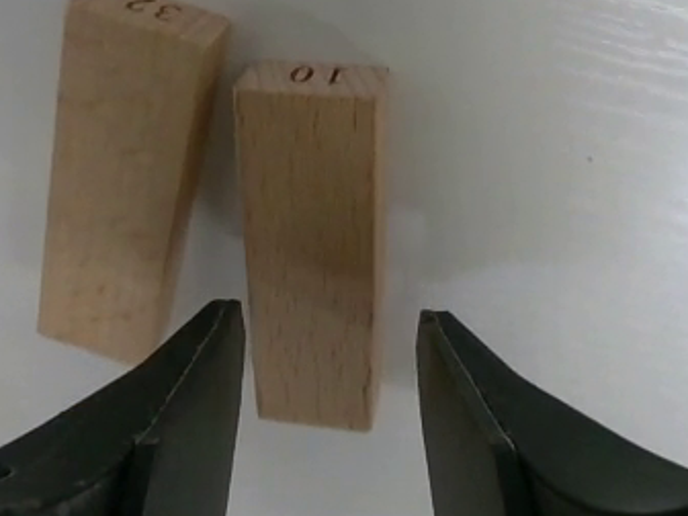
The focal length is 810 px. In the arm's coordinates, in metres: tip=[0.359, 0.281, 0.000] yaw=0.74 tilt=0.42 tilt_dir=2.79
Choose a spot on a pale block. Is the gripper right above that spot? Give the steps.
Pale block: pixel (312, 121)
Spot straight below the gripper: (328, 310)
Gap right in the picture ≈ -0.002 m
Gap up in the picture ≈ 0.038 m
Picture right, in the arm's axes = (cos(yaw), sin(yaw)) = (cos(0.74), sin(0.74)) = (0.738, 0.674)
Picture up, in the arm's axes = (-sin(yaw), cos(yaw)) = (-0.674, 0.738)
Move = gap right · picture right + gap up · picture up = -0.002 · (0.738, 0.674) + 0.038 · (-0.674, 0.738) = (-0.027, 0.027) m
Goal = tip + move = (0.359, 0.281) + (-0.027, 0.027) = (0.332, 0.308) m
Length of the move = √((-0.027)² + 0.027²) = 0.038 m
Lined up (within 0.02 m)? 0.038 ≥ 0.02, so no
